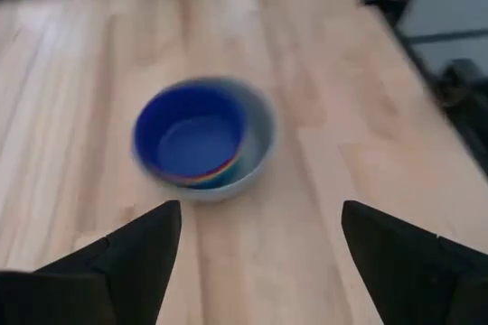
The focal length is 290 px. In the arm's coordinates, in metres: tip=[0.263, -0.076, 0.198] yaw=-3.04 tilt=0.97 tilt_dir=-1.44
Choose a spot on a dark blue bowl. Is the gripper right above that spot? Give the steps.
Dark blue bowl: pixel (190, 127)
Spot straight below the gripper: (258, 310)
Gap right in the image ≈ -0.075 m
Gap up in the image ≈ 0.197 m
Image right, in the arm's axes = (cos(yaw), sin(yaw)) = (cos(-3.04), sin(-3.04)) = (-0.995, -0.101)
Image up, in the arm's axes = (-sin(yaw), cos(yaw)) = (0.101, -0.995)
Move = gap right · image right + gap up · image up = -0.075 · (-0.995, -0.101) + 0.197 · (0.101, -0.995) = (0.095, -0.188) m
Target = tip + move = (0.263, -0.076) + (0.095, -0.188) = (0.358, -0.264) m
Length of the move = √(0.095² + (-0.188)²) = 0.211 m
Lined up (within 0.02 m)? 0.211 ≥ 0.02, so no
